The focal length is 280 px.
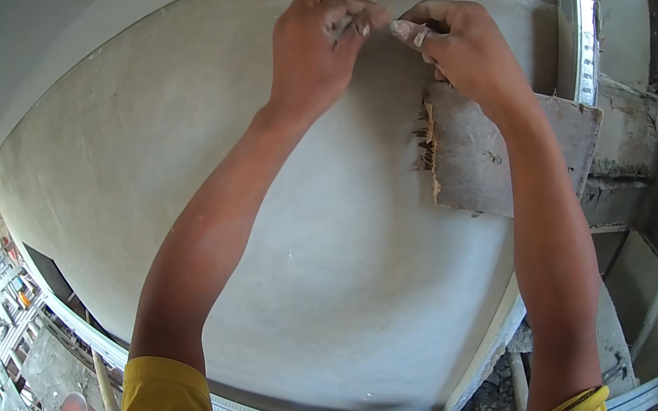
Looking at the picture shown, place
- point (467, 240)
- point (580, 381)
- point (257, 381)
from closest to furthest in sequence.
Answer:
point (580, 381)
point (467, 240)
point (257, 381)

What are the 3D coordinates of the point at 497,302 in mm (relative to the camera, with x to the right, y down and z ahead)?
(282, 168, 400)

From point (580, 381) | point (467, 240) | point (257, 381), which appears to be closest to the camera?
point (580, 381)

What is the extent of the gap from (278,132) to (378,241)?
0.22m

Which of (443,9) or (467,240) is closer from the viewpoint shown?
(443,9)

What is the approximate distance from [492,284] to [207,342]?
0.73m

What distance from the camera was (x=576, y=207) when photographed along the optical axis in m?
0.16

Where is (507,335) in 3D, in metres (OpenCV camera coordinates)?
(0.308, 0.231, 0.387)

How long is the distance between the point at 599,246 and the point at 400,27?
176.4 centimetres

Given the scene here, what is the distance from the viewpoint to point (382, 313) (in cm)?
46.1

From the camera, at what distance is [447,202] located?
31.1cm

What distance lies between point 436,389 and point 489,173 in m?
0.66

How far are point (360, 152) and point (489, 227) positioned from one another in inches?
7.70

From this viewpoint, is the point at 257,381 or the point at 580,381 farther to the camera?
the point at 257,381

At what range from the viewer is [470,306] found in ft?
1.34

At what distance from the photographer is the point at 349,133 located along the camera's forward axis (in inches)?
12.21

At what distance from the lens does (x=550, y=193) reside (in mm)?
168

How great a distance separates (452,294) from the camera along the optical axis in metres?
0.40

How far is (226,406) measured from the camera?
761 millimetres

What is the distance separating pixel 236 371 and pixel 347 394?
35.8 centimetres

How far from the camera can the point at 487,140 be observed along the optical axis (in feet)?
0.83

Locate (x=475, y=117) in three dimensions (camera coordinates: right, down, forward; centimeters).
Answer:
(14.6, -8.8, 24.7)
